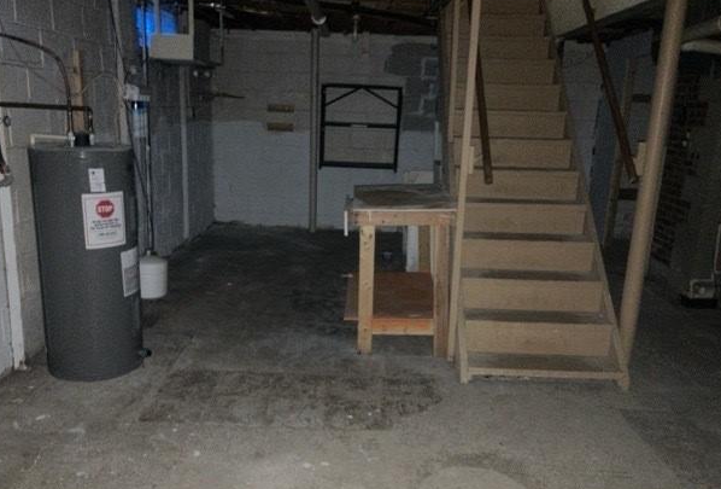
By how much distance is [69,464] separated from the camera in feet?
7.58

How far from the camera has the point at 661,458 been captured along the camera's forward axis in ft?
8.23

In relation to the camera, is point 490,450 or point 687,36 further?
point 687,36

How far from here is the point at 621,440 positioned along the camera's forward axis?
263 centimetres

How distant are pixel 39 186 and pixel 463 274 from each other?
2.34 meters

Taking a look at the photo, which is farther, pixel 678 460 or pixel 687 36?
pixel 687 36

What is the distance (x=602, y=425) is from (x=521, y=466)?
1.91 feet

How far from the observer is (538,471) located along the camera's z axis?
238 centimetres

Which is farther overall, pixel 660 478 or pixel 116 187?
pixel 116 187

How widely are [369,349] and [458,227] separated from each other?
92 centimetres

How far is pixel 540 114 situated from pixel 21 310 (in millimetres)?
3565

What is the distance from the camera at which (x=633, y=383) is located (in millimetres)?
3190

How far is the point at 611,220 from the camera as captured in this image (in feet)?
20.7

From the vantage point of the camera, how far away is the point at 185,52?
15.3 ft

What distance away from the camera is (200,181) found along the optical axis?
6.52 m

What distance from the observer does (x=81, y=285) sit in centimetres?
286

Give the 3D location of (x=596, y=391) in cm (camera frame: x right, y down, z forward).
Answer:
(124, 78, 307)

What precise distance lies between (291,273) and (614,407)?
2926 mm

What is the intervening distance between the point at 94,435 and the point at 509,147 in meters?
3.10

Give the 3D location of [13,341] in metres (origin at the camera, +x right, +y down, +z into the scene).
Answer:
(-1.82, 0.51, 3.03)

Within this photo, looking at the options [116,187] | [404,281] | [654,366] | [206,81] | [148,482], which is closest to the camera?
[148,482]

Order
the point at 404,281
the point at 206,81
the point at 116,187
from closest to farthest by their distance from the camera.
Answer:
the point at 116,187
the point at 404,281
the point at 206,81

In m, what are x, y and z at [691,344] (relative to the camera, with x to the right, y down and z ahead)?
(2.14, 0.65, 3.77)
